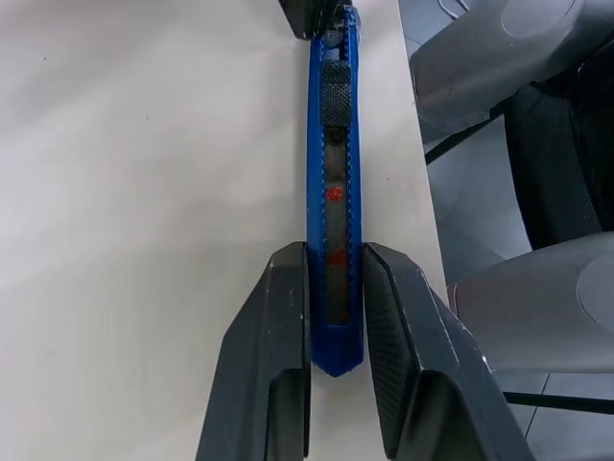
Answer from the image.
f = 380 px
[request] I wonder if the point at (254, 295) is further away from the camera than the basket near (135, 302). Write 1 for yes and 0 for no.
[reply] no basket visible
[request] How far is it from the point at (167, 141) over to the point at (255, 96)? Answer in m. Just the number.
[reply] 0.030
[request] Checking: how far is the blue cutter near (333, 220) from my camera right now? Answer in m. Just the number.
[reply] 0.098
